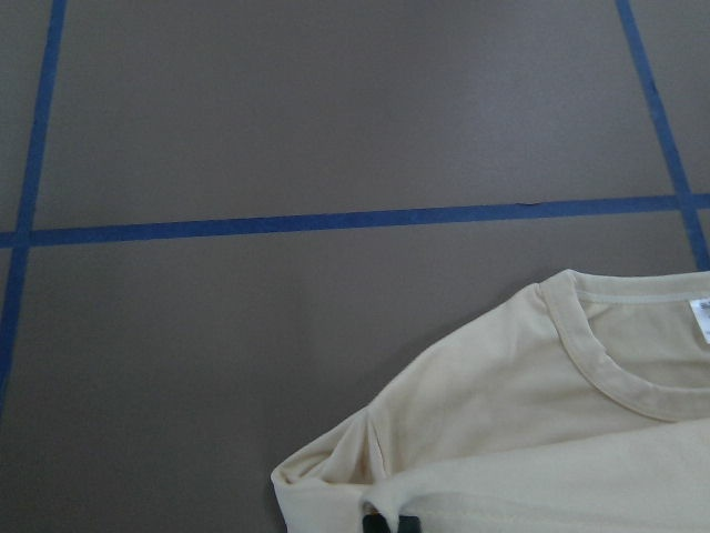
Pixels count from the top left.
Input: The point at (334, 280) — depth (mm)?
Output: 298 mm
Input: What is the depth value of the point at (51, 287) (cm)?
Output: 29.4 cm
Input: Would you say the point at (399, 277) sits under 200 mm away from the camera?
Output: No
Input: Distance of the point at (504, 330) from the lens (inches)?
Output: 11.0 in
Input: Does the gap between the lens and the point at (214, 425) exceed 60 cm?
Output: No
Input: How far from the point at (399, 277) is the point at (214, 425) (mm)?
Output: 130 mm
